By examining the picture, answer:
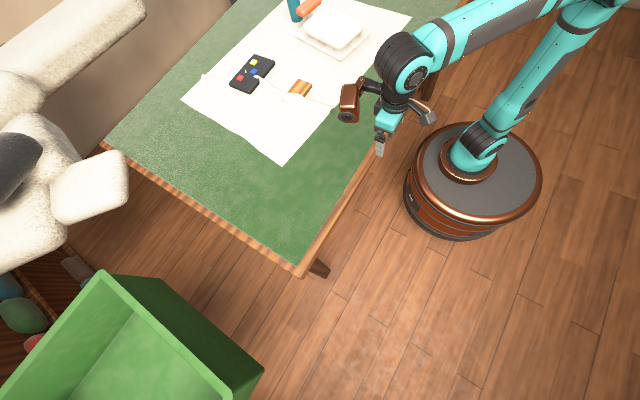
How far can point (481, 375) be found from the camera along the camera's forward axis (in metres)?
1.269

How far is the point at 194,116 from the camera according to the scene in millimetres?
1170

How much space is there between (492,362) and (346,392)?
78.6 centimetres

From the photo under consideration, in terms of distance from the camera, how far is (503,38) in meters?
2.050

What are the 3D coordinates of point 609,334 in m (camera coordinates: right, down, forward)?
(1.481, 0.688, 1.250)

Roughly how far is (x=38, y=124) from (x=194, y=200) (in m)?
0.945

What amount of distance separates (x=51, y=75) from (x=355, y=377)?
2.358 m

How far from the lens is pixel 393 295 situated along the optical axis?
1.468 m

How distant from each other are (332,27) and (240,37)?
54.3cm

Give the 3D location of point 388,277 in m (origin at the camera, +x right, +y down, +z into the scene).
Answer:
(0.423, 0.478, 1.509)

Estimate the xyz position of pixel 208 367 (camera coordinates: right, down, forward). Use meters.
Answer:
(-0.278, 0.417, 0.609)

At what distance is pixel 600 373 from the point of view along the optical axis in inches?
47.31

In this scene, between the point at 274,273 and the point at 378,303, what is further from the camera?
the point at 274,273

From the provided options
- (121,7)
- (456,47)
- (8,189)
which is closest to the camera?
(456,47)

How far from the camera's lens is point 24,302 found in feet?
3.841

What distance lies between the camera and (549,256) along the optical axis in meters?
1.418

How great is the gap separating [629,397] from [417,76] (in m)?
1.872

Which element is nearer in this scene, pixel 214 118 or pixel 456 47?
pixel 456 47

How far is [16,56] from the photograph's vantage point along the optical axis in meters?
1.263

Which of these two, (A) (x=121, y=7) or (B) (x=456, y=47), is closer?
(B) (x=456, y=47)

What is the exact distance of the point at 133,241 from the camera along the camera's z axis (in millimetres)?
1881

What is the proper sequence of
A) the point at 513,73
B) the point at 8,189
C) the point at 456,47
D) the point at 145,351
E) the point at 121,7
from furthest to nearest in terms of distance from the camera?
the point at 513,73
the point at 121,7
the point at 8,189
the point at 145,351
the point at 456,47

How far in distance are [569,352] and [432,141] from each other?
128.4 cm
